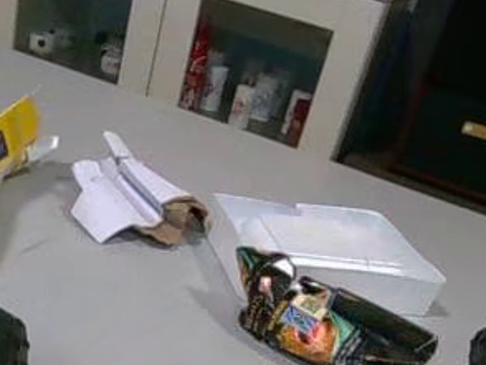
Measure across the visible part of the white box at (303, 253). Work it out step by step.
True size: about 15.5 cm
Endpoints: (211, 243), (434, 268)
Size in pixels = sqrt((434 - 211)^2 + (268 - 243)^2) = 224 px
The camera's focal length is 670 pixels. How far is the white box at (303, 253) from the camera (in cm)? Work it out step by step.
Depth = focal length * true size / size in pixels = 670 * 15.5 / 224 = 46.4 cm
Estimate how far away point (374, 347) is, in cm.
35.4
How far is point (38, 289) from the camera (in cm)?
37.1
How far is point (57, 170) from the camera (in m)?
0.524
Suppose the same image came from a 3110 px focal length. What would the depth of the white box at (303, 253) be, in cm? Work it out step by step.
Depth = focal length * true size / size in pixels = 3110 * 15.5 / 224 = 215.2 cm
